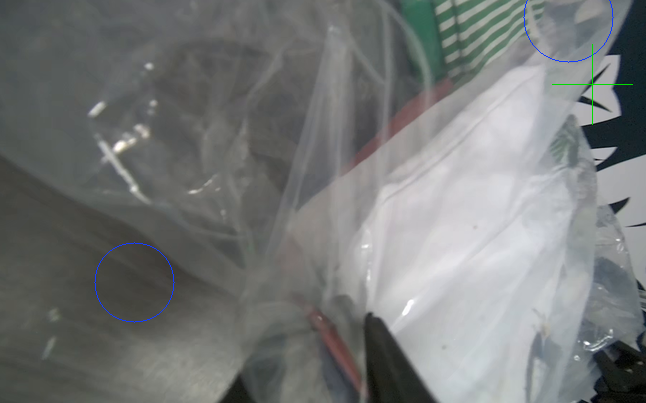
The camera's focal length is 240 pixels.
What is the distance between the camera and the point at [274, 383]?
About 8.3 cm.
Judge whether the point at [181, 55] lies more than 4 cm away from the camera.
Yes.
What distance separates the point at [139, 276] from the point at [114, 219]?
About 2.4 cm.
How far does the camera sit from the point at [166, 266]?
About 10.0 cm.
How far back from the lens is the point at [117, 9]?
About 8.3 cm.
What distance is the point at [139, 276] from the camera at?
About 9.5 cm.
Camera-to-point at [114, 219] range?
About 8.8 cm.
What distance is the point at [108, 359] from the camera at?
About 9.0 cm.
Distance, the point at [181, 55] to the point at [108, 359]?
About 11.4 cm.
